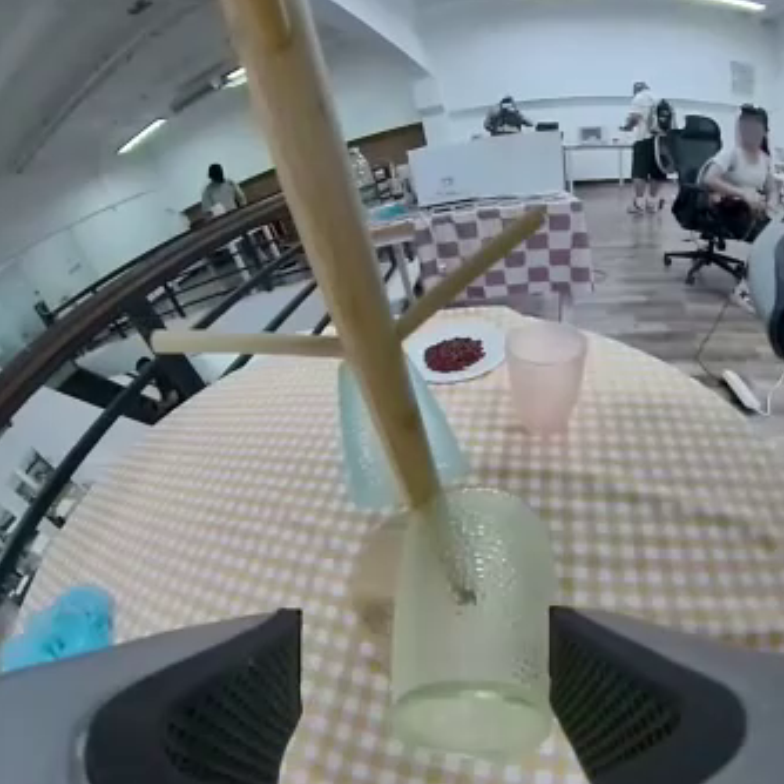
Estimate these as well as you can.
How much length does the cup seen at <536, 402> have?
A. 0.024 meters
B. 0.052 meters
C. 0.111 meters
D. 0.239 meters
C
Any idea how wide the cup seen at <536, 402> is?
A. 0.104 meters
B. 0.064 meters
B
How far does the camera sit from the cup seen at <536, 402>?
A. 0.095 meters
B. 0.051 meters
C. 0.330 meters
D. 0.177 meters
C
